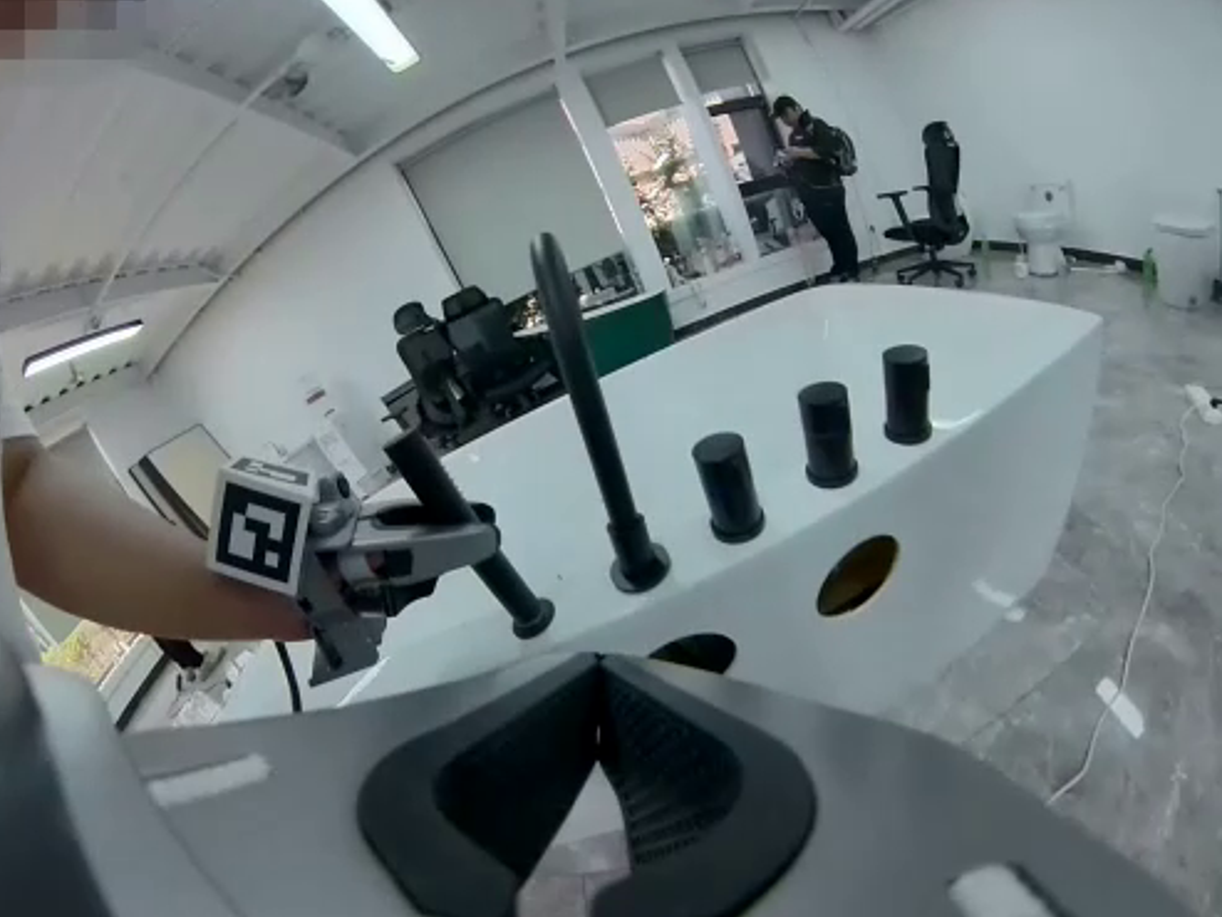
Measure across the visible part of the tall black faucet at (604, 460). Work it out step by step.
Physical size ≈ 28.6 cm
Edges: (533, 244), (647, 588)
Size in pixels = √((647 − 533)² + (588 − 244)²) = 362 px
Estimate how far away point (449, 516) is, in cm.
25.7
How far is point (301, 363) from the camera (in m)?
3.057
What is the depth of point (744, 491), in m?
0.280
